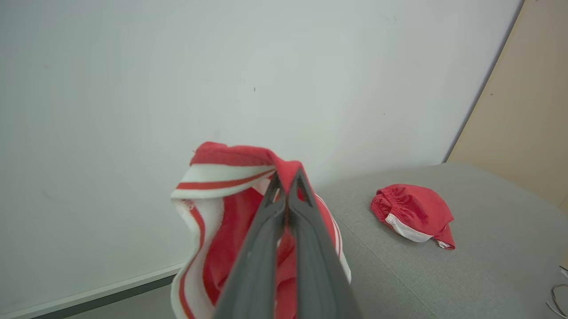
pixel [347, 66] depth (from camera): 65 centimeters.
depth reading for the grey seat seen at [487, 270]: 46 centimeters.
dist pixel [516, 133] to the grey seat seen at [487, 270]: 111 centimeters.
